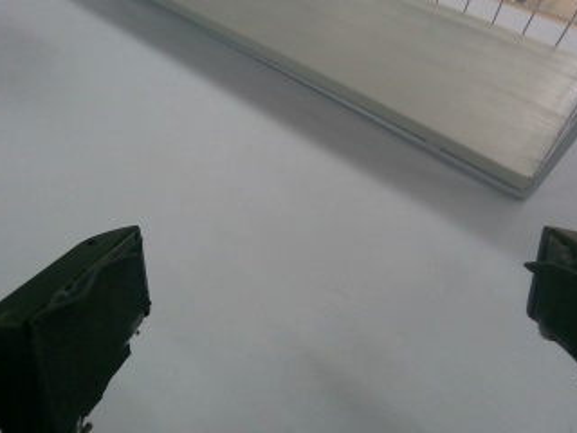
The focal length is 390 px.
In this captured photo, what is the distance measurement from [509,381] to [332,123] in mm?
170

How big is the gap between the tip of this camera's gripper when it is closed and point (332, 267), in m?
0.078

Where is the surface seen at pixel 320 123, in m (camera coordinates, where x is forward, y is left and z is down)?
(0.250, -0.020, -0.059)

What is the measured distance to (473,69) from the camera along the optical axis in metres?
0.265

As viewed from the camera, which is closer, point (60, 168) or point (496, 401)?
point (496, 401)

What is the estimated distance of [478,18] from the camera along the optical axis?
0.308 m

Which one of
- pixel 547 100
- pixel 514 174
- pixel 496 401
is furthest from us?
pixel 547 100

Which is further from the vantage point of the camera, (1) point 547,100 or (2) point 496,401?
(1) point 547,100

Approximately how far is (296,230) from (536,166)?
0.446 feet

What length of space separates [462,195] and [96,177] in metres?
0.205

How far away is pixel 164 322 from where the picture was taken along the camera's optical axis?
0.173m

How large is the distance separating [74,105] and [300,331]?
0.209 metres

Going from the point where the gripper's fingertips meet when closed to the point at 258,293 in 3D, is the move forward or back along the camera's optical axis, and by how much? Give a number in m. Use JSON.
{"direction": "forward", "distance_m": 0.069}

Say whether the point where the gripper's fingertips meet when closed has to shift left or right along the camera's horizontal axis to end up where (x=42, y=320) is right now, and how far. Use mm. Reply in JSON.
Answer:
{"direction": "left", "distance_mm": 50}

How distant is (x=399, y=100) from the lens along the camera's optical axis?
9.51 inches

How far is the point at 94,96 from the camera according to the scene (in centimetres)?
26.4

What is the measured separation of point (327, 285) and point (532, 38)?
0.862 ft

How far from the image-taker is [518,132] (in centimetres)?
22.6

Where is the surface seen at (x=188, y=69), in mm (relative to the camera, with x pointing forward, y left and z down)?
(284, 72, -106)

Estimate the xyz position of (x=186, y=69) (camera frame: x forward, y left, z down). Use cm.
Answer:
(28.5, 7.3, -10.6)

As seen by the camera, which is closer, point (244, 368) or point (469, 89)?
point (244, 368)

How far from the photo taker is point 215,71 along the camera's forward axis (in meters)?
0.283

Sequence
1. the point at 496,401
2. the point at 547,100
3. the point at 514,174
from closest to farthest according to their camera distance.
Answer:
the point at 496,401 < the point at 514,174 < the point at 547,100

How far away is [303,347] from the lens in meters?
0.165

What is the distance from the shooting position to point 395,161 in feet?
0.754

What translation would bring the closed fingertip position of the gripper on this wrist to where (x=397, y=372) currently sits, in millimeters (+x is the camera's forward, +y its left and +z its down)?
(47, -32, 56)

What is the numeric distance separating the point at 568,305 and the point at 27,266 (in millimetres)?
213
